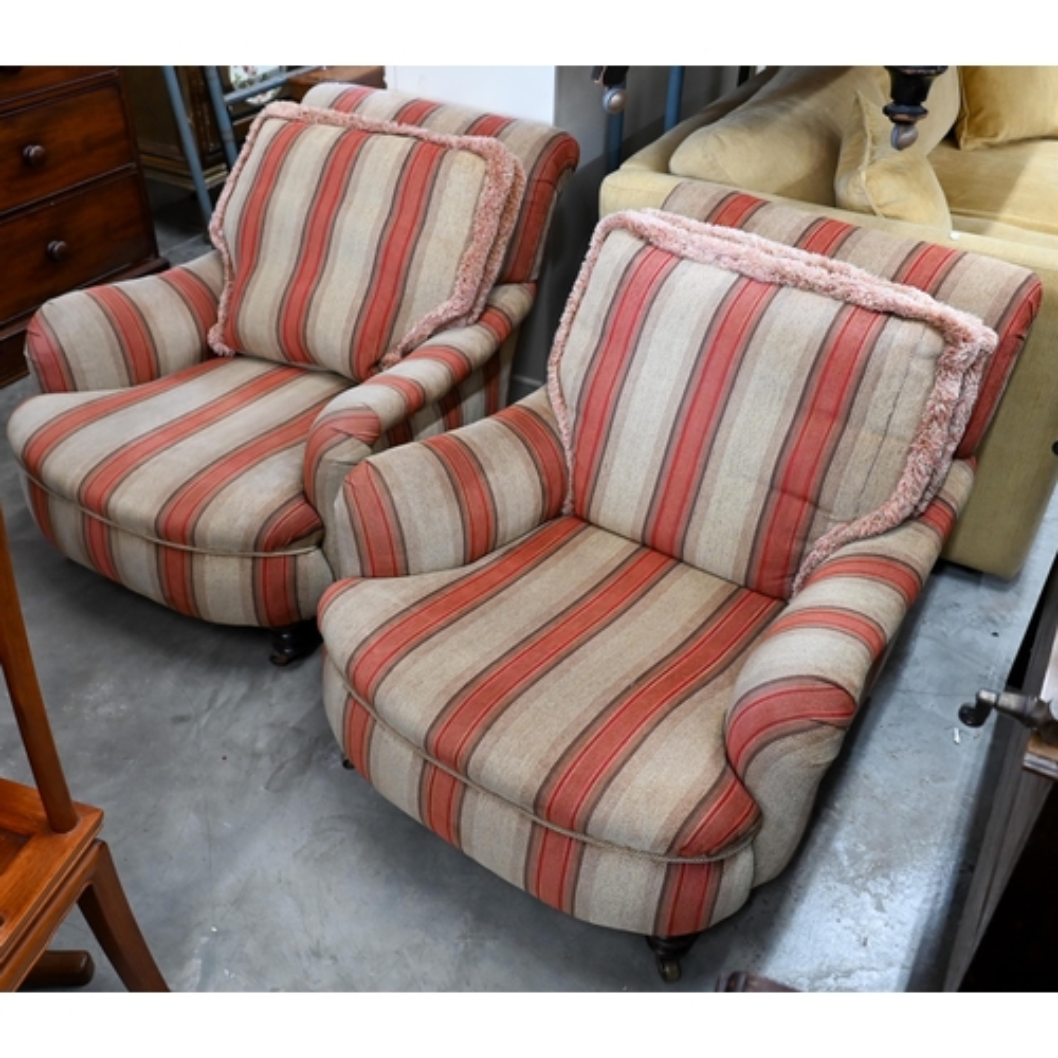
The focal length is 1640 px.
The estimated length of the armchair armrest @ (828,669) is 0.57 m.
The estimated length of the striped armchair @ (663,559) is 1.02 m.
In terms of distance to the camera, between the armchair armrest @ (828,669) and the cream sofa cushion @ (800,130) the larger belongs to the cream sofa cushion.
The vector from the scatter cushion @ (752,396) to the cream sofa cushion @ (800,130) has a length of 0.69 m.
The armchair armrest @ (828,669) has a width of 0.14 m.
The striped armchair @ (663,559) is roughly 0.65 m across.
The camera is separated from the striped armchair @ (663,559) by 2.39 m.
